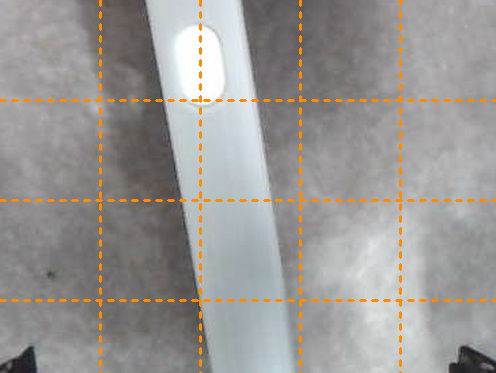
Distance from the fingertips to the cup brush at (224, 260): 2.4cm.
